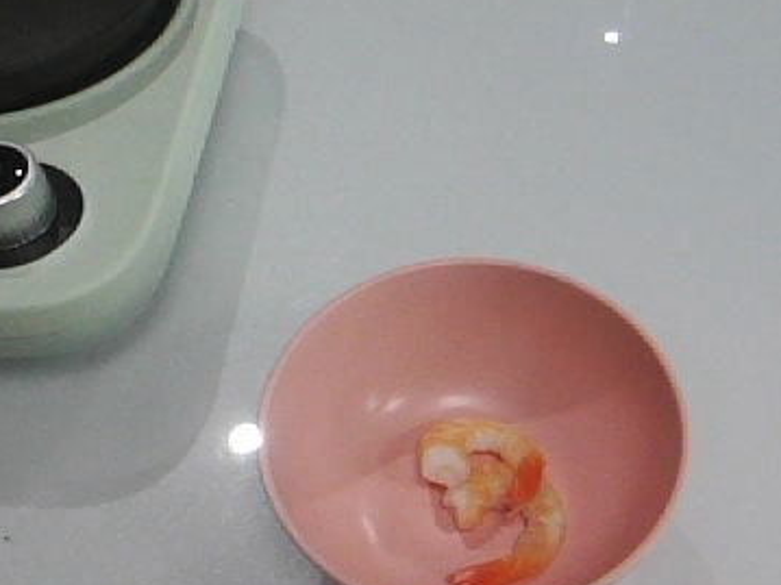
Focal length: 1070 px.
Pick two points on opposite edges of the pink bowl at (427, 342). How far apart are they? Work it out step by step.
Physical size ≈ 13.1 cm
Edge pixels: (264, 442), (686, 442)
Apparent size = 686 - 264 = 422 px
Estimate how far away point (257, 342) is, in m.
0.423
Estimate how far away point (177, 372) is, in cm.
41.4
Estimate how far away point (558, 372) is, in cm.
37.9
